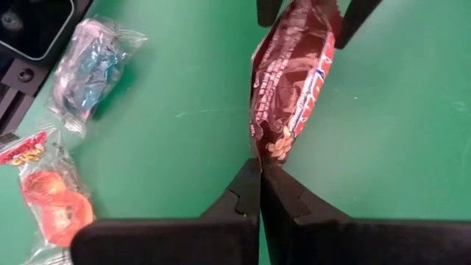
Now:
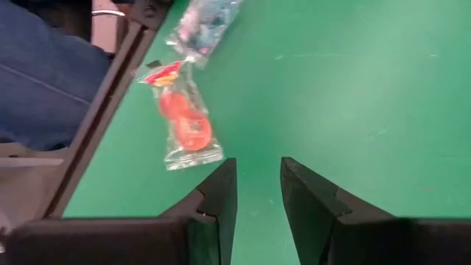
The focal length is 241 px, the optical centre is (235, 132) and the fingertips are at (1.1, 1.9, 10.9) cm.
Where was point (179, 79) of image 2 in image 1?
[47, 153]
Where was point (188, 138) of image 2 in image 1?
[60, 230]
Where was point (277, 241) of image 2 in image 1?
out of view
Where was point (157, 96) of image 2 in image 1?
[20, 178]
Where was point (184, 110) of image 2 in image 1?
[54, 193]
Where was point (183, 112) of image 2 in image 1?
[53, 196]
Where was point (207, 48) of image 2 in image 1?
[86, 112]
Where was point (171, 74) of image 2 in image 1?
[35, 148]
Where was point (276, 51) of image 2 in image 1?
[175, 109]
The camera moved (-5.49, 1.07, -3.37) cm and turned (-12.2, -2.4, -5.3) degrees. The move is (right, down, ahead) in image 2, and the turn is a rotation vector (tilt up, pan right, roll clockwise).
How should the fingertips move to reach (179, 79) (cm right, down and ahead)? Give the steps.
Match in image 1: (47, 153)
Lens distortion: small
Corrected for the turn = (47, 153) rotated by (12.2, 2.4, 5.3) degrees = (62, 85)
Parallax in x = 62 - 179 = -117 px
Pixels from centre = 62 - 235 = -173 px
Depth = (focal length · move right - pixels from centre · move ahead) / parallax = (241 · (-5.49) - (-173) · (-3.37)) / (-117) = (-1323.09 - 583.01) / (-117) = -1906.1 / (-117) = 16.3 cm
Right of the camera = (x - centre x) · depth / focal length = (179 - 235) · 16.3 / 241 = -3.8 cm
Down from the camera = (y - centre y) · depth / focal length = (79 - 132) · 16.3 / 241 = -3.6 cm
Offset = (right, down, depth) - fingertips = (-3.8, -3.6, 16.3) - (1.1, 1.9, 10.9) = (-4.9, -5.5, 5.4) cm
Would closing now pinch that exact spot? no
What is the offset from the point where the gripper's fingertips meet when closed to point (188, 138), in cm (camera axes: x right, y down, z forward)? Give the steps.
Match in image 1: (60, 230)
Lens distortion: small
Corrected for the turn = (60, 230) rotated by (12.2, 2.4, 5.3) degrees = (78, 158)
Parallax in x = 78 - 188 = -110 px
Pixels from centre = 78 - 235 = -157 px
Depth = (focal length · move right - pixels from centre · move ahead) / parallax = (241 · (-5.49) - (-157) · (-3.37)) / (-110) = (-1323.09 - 529.09) / (-110) = -1852.18 / (-110) = 16.8 cm
Right of the camera = (x - centre x) · depth / focal length = (188 - 235) · 16.8 / 241 = -3.3 cm
Down from the camera = (y - centre y) · depth / focal length = (138 - 132) · 16.8 / 241 = 0.4 cm
Offset = (right, down, depth) - fingertips = (-3.3, 0.4, 16.8) - (1.1, 1.9, 10.9) = (-4.4, -1.5, 5.9) cm
Would closing now pinch that exact spot? no
